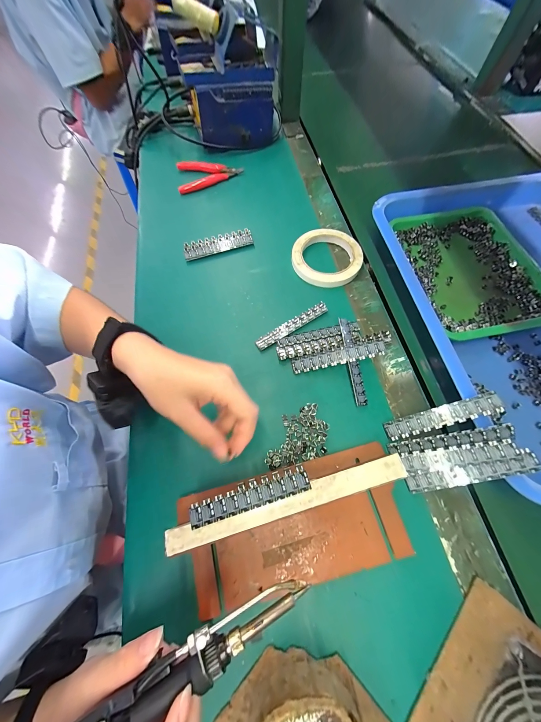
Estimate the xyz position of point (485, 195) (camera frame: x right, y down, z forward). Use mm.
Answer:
(364, -280, 417)

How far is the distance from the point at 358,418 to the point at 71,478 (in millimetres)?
295

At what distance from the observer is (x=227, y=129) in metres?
0.45

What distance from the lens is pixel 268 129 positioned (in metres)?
0.51

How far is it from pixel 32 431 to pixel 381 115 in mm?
1145

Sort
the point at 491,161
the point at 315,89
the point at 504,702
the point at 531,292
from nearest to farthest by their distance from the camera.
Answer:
the point at 504,702 → the point at 531,292 → the point at 491,161 → the point at 315,89

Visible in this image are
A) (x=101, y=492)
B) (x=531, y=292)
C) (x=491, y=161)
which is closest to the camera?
(x=101, y=492)

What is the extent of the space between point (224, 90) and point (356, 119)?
1.888 ft

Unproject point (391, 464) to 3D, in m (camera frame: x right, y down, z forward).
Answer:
(0.111, 0.095, 0.227)

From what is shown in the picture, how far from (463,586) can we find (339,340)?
0.26 meters

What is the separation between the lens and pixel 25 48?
711 mm

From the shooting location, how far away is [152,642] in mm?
166

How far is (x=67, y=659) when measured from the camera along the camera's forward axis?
20.7 cm

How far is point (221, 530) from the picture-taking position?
0.21 metres

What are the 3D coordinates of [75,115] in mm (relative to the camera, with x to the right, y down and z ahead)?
(-701, -883, 885)

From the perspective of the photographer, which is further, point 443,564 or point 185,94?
point 185,94

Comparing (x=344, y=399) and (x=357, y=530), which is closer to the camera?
(x=357, y=530)

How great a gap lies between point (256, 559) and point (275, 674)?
3.04 inches

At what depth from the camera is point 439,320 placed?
0.31 metres

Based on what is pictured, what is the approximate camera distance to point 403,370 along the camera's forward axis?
0.31 m

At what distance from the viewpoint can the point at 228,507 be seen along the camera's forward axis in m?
0.22

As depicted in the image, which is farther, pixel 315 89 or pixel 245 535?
pixel 315 89

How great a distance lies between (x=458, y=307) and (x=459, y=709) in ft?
1.27
